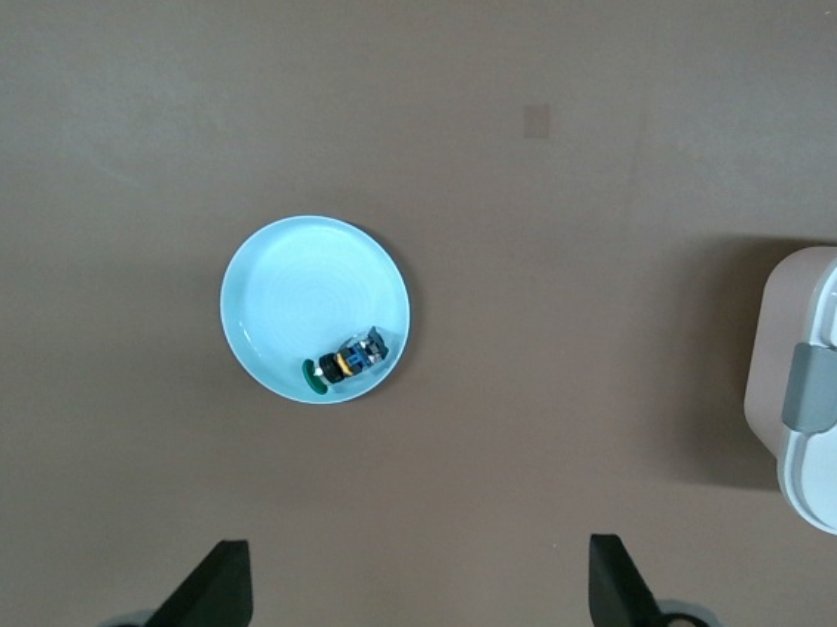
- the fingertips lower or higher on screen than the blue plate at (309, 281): lower
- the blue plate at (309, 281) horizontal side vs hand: left
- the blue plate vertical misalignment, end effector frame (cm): up 7.6
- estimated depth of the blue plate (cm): 55.9
